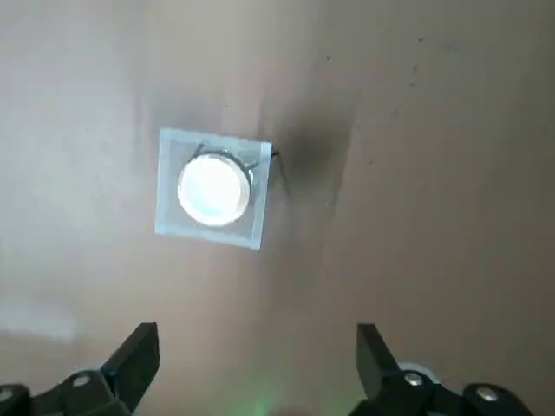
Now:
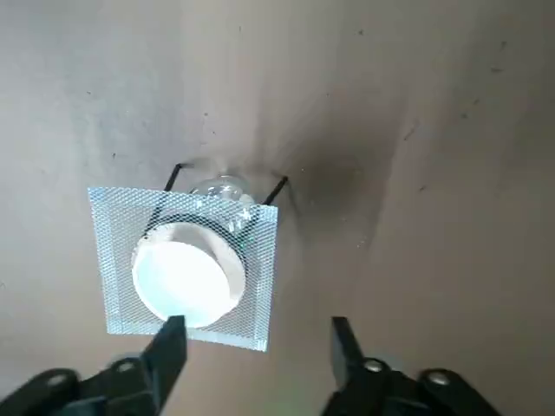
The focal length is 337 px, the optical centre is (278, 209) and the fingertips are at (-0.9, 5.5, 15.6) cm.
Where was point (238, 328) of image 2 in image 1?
[241, 230]
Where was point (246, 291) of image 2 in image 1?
[249, 204]
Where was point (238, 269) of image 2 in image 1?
[246, 184]
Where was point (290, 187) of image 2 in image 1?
[280, 160]
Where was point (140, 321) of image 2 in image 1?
[178, 224]
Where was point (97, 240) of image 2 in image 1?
[159, 165]
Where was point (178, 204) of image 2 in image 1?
[213, 144]
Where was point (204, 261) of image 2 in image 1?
[227, 174]
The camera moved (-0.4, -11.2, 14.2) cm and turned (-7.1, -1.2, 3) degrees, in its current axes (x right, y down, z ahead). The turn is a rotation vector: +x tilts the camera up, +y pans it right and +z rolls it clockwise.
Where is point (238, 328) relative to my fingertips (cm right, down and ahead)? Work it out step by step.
In image 1: (241, 230)
Lens distortion: small
With the camera's turn undone = (241, 230) rotated by (7.1, 1.2, -3) degrees = (248, 190)
Disparity in y = 190 - 328 = -138 px
Pixels from centre = 190 - 209 = -19 px
Depth = (focal length * move down - pixels from centre * move ahead) / disparity = (337 * (-11.2) - (-19) * 14.2) / (-138) = (-3774.4 - (-269.8)) / (-138) = -3504.6 / (-138) = 25.4 cm
Right of the camera = (x - centre x) * depth / focal length = (238 - 278) * 25.4 / 337 = -3.0 cm
Down from the camera = (y - centre y) * depth / focal length = (328 - 209) * 25.4 / 337 = 9.0 cm
From the fingertips = (right, down, depth) - fingertips = (-3.0, 9.0, 25.4) - (-0.9, 5.5, 15.6) = (-2.1, 3.5, 9.8) cm
Is that point where the fingertips would close? no
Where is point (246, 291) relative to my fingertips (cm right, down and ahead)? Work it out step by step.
In image 1: (249, 204)
Lens distortion: small
With the camera's turn undone = (249, 204) rotated by (7.1, 1.2, -3) degrees = (255, 163)
Disparity in y = 163 - 291 = -128 px
Pixels from centre = 163 - 209 = -46 px
Depth = (focal length * move down - pixels from centre * move ahead) / disparity = (337 * (-11.2) - (-46) * 14.2) / (-128) = (-3774.4 - (-653.2)) / (-128) = -3121.2 / (-128) = 24.4 cm
Right of the camera = (x - centre x) * depth / focal length = (246 - 278) * 24.4 / 337 = -2.3 cm
Down from the camera = (y - centre y) * depth / focal length = (291 - 209) * 24.4 / 337 = 5.9 cm
From the fingertips = (right, down, depth) - fingertips = (-2.3, 5.9, 24.4) - (-0.9, 5.5, 15.6) = (-1.4, 0.4, 8.8) cm
Is that point where the fingertips would close? no
